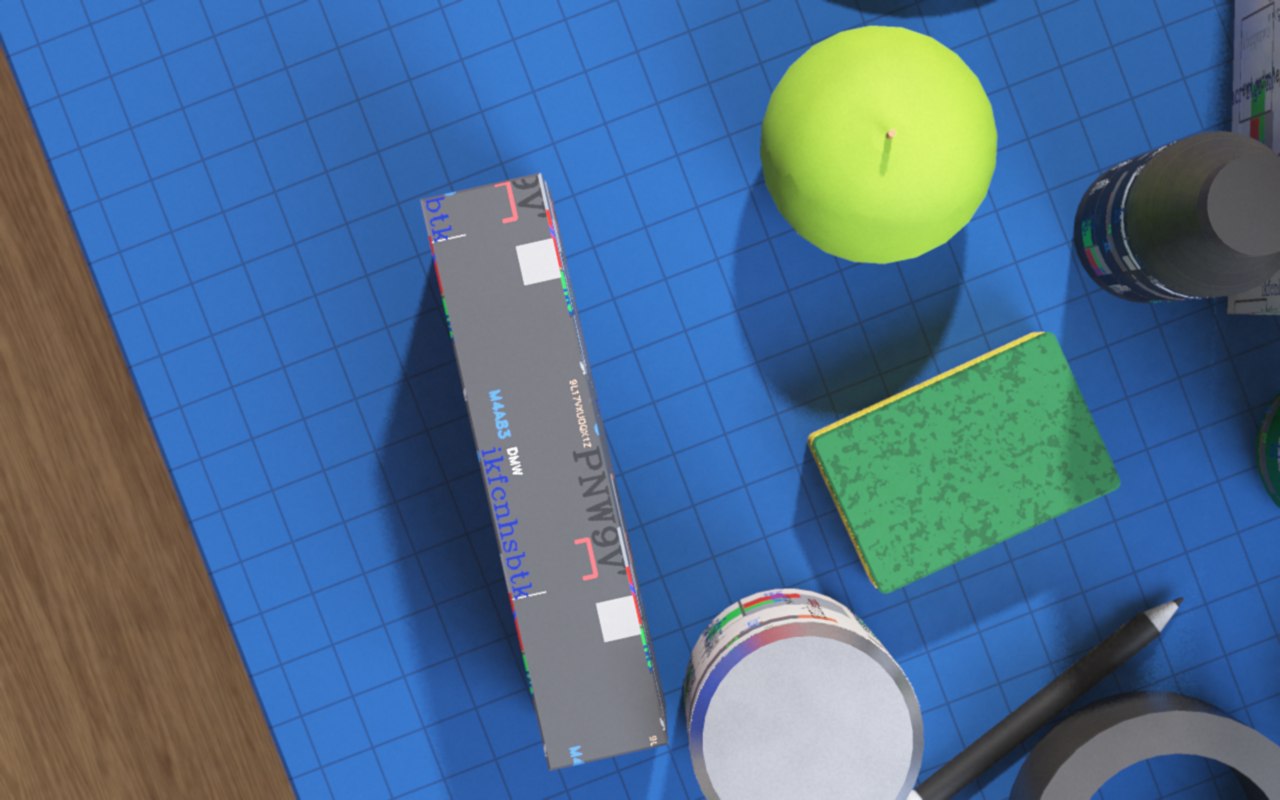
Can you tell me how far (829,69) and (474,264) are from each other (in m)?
0.136

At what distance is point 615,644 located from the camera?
2.476 feet

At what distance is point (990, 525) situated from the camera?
0.813 meters

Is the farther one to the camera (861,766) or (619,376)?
(619,376)

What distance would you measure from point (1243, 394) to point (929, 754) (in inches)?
6.77

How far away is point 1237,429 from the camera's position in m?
0.842

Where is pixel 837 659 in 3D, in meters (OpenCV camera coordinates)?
(0.062, 0.081, 0.734)

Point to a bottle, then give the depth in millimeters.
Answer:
(1184, 220), 711 millimeters

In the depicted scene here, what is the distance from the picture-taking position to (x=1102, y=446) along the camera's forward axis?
81.2cm

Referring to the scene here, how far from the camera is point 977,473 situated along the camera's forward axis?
2.665 ft

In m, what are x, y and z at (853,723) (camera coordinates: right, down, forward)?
(0.067, 0.101, 0.735)

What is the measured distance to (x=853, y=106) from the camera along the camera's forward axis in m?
0.768

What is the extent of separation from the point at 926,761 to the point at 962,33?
26.2cm

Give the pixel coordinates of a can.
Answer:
(799, 705)

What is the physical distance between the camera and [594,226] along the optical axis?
84.1 cm

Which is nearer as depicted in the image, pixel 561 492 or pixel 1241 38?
pixel 561 492

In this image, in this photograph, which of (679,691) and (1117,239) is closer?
(1117,239)

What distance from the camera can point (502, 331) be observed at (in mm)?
753

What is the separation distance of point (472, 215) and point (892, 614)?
0.219m
